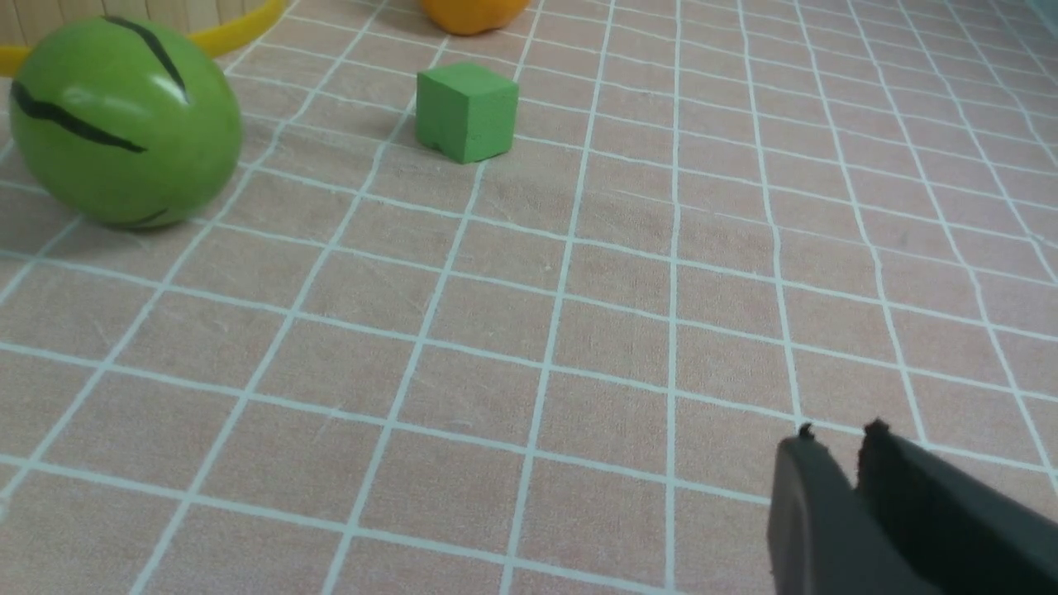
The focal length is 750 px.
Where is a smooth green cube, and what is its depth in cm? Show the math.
Pixel: (465, 111)
Edge pixels: (415, 111), (516, 115)
Size in the image = √((516 − 415)² + (115 − 111)²) = 101 px
Actual size ≈ 4.8 cm
Depth = focal length × actual size / size in the image = 750 × 4.8 / 101 = 35.6 cm
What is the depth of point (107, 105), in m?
0.254
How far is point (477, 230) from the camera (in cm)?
32.0
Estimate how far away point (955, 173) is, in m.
0.419
